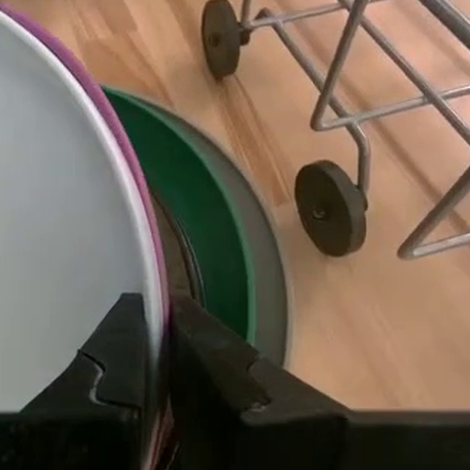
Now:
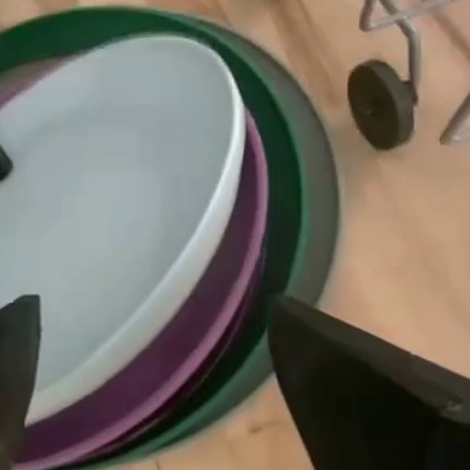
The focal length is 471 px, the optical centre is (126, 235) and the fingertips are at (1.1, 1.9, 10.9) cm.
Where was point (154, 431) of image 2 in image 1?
out of view
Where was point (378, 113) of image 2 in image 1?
[329, 217]
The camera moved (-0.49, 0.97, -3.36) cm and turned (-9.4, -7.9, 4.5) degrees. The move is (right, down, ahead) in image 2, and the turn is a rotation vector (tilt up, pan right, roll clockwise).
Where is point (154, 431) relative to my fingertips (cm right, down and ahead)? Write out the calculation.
In image 1: out of view, so can't triangulate
Estimated depth ≈ 18.1 cm
Right of the camera = (x - centre x) × depth / focal length = (154 - 126) × 18.1 / 471 = 1.1 cm
Down from the camera = (y - centre y) × depth / focal length = (431 - 235) × 18.1 / 471 = 7.5 cm
From the fingertips = (right, down, depth) - fingertips = (1.1, 7.5, 18.1) - (1.1, 1.9, 10.9) = (0.0, 5.6, 7.2) cm
Between the fingers? no
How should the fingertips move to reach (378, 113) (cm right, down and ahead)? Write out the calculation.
In image 1: (329, 217)
Lens distortion: small
Without the rotation = (329, 217) rotated by (9.4, 7.9, -4.5) degrees = (412, 114)
Disparity in x = 412 - 378 = 34 px
Pixels from centre = 412 - 126 = 286 px
Depth = (focal length × move right - pixels from centre × move ahead) / disparity = (471 × (-0.49) - 286 × (-3.36)) / 34 = (-230.79 - (-960.96)) / 34 = 730.17 / 34 = 21.5 cm
Right of the camera = (x - centre x) × depth / focal length = (378 - 126) × 21.5 / 471 = 11.5 cm
Down from the camera = (y - centre y) × depth / focal length = (113 - 235) × 21.5 / 471 = -5.6 cm
From the fingertips = (right, down, depth) - fingertips = (11.5, -5.6, 21.5) - (1.1, 1.9, 10.9) = (10.4, -7.5, 10.6) cm
Between the fingers? no
